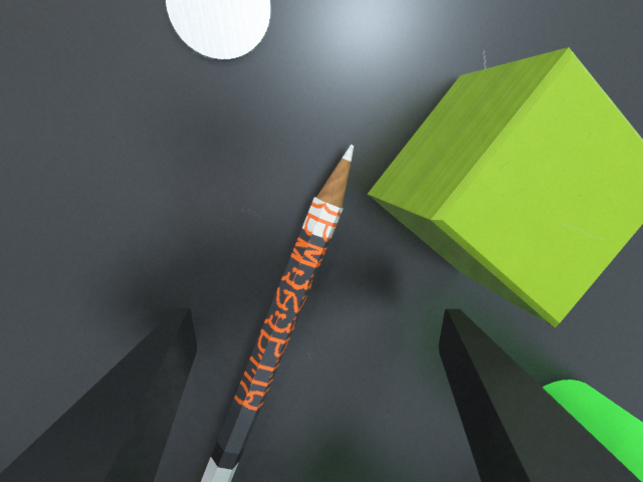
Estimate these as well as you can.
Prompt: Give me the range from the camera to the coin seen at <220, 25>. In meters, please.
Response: Somewhere near 0.107 m.

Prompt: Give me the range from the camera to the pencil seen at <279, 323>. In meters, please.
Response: Somewhere near 0.123 m.

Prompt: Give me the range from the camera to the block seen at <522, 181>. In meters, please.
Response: Somewhere near 0.088 m.

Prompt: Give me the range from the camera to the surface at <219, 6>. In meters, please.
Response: Somewhere near 0.106 m.

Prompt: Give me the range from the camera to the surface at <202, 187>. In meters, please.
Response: Somewhere near 0.117 m.

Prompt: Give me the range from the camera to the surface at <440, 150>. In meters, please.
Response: Somewhere near 0.104 m.

